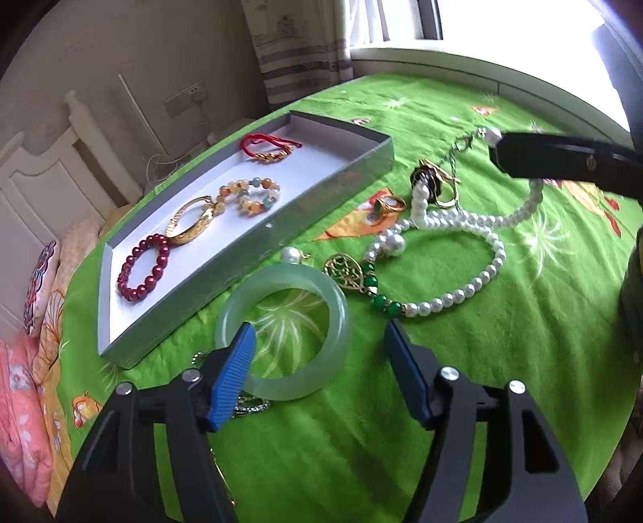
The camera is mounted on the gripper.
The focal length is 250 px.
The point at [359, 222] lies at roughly 0.174 meters from the camera.
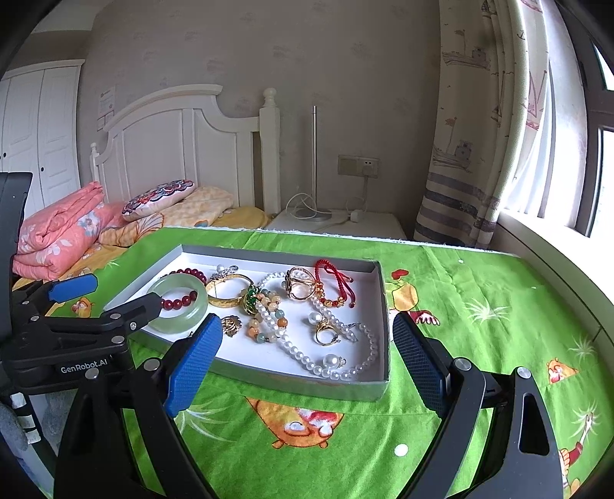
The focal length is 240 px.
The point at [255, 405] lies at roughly 0.149 meters from the camera.
